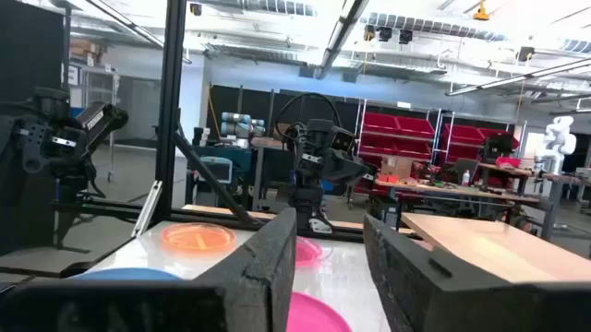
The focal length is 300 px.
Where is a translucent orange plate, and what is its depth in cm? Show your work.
Position in the image: (196, 238)
Endpoints: (162, 237), (235, 237)
Apparent size = 235 - 162 = 73 px
Actual size ≈ 15.0 cm
Depth = focal length × actual size / apparent size = 300 × 15.0 / 73 = 61.6 cm
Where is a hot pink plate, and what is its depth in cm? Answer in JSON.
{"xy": [312, 317], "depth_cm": 40.4}
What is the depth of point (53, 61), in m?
1.65
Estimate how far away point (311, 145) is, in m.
0.60
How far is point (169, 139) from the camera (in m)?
0.71
